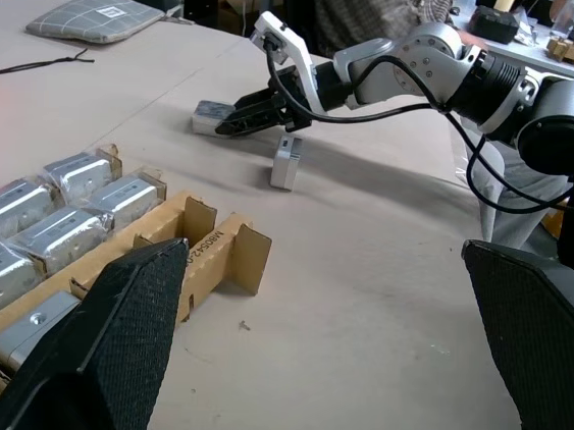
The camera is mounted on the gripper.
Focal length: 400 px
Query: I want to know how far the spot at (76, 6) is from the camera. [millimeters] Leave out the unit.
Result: 607
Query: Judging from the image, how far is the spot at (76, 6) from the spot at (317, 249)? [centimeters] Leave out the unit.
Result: 55.5
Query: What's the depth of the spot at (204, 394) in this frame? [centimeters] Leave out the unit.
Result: 21.8
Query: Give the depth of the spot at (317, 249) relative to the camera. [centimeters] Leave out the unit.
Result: 32.7
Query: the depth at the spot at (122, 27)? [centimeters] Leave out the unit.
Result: 61.0
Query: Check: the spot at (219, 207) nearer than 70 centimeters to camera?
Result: yes
